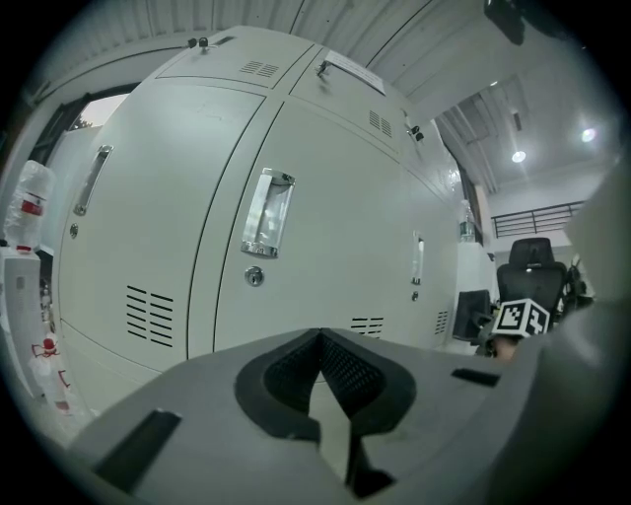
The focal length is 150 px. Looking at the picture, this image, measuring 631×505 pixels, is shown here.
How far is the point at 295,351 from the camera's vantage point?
0.076m

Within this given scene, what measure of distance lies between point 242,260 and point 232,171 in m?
0.109

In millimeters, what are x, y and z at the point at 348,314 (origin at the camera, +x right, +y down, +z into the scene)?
(45, 87, 201)

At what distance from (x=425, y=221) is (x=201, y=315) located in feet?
1.437

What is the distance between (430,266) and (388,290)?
157mm

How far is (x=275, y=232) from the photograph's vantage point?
169 mm

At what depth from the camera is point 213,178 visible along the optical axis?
0.142m

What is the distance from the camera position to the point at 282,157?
17.7 cm

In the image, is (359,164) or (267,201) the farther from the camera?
(359,164)

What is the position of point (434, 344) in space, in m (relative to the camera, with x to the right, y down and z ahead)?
(0.322, 0.251, 0.307)

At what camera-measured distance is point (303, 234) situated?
0.596 ft

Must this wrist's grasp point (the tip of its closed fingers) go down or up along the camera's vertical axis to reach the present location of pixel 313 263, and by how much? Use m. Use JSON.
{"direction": "up", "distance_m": 0.040}

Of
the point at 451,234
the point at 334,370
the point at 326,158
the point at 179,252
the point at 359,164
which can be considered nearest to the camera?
the point at 334,370

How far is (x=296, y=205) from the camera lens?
0.181 meters

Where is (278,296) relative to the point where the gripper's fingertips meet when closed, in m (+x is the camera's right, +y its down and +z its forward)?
(-0.052, -0.004, 0.055)

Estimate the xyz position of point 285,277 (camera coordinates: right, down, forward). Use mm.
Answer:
(-37, 28, 170)

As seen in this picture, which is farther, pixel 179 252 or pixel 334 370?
pixel 179 252

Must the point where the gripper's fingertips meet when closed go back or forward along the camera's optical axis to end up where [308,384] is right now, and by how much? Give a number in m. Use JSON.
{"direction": "back", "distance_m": 0.025}

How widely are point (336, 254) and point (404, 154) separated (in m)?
0.324

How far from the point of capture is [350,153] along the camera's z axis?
0.223 meters

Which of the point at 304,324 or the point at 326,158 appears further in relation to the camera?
the point at 326,158

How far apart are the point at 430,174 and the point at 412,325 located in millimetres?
414

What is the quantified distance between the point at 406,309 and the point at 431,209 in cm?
25.9

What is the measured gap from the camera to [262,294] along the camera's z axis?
15.9cm

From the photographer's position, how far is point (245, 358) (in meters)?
0.063

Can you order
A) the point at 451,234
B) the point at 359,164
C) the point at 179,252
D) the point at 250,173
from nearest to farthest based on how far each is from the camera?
the point at 179,252, the point at 250,173, the point at 359,164, the point at 451,234

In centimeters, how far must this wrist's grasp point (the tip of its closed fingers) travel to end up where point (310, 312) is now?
7.4
